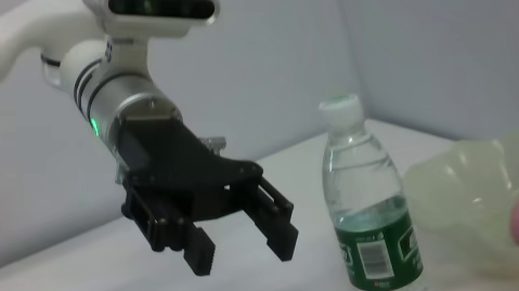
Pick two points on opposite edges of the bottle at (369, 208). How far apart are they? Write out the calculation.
Physical size ≈ 5.6 cm
Endpoints: (332, 218), (404, 199)
Size in the image = √((404 − 332)² + (218 − 199)²) = 74 px
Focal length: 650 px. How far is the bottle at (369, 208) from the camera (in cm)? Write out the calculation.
Depth = focal length × physical size / size in the image = 650 × 5.6 / 74 = 49.2 cm
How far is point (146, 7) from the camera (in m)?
0.461
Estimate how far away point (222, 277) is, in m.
0.667
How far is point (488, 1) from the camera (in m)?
0.699
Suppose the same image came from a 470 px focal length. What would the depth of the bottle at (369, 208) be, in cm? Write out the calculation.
Depth = focal length × physical size / size in the image = 470 × 5.6 / 74 = 35.6 cm
